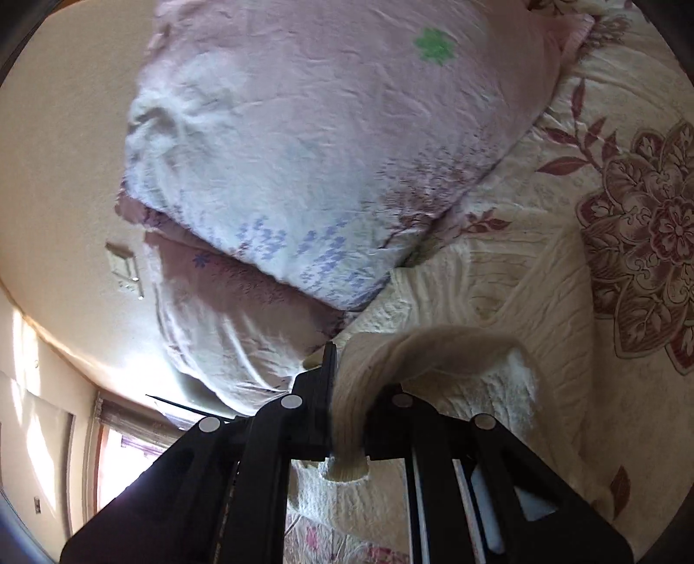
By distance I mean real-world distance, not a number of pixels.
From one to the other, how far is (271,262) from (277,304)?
82 mm

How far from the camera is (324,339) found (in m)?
0.359

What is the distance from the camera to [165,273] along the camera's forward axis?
305 mm

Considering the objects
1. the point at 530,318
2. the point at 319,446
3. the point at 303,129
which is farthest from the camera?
the point at 303,129

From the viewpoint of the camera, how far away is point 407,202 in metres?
0.199

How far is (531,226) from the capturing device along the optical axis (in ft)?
0.474

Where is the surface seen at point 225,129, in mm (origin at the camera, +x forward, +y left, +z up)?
(147, 83, 104)

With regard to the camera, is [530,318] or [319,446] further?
[530,318]

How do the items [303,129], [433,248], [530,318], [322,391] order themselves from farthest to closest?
[433,248] → [303,129] → [530,318] → [322,391]

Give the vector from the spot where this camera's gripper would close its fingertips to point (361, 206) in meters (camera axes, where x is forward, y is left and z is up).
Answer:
(0.066, -0.010, 0.093)

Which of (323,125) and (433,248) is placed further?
(433,248)

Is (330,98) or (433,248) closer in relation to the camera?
(330,98)

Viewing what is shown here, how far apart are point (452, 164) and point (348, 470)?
195 mm

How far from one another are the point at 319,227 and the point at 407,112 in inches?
4.57

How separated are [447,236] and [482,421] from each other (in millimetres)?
188

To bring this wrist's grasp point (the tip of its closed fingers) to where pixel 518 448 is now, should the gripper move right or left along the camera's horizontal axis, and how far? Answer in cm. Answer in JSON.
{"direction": "right", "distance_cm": 4.7}

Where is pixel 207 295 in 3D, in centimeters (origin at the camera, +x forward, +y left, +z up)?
(30.9, 17.9, -1.7)

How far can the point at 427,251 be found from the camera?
248 millimetres

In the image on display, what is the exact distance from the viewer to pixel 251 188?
0.608ft

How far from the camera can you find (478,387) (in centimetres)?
11.1

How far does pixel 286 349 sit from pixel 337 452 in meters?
0.289

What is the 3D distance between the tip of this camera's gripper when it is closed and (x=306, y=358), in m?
0.245

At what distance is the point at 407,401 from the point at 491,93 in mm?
180

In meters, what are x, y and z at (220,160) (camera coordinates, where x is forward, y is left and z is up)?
(0.169, 0.095, 0.091)

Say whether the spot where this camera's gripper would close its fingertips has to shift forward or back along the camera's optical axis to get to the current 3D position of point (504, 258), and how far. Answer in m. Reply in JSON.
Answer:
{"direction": "forward", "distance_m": 0.028}

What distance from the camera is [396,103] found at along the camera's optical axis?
0.127 meters

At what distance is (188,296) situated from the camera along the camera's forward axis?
0.310 metres
